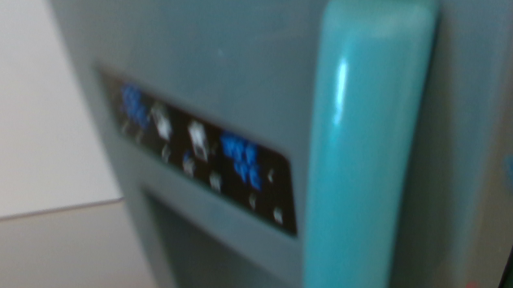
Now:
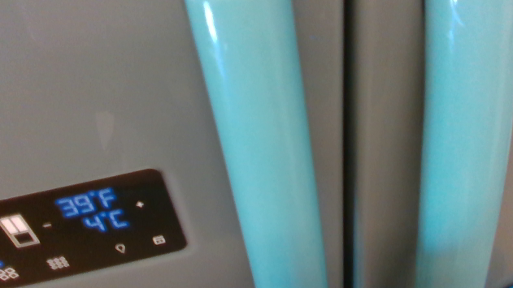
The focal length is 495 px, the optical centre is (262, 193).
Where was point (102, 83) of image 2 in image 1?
out of view
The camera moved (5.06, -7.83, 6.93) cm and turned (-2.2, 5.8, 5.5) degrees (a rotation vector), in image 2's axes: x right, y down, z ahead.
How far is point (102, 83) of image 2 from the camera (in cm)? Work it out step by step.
Match in image 1: out of view, so can't triangulate
Estimated depth: about 12.5 cm
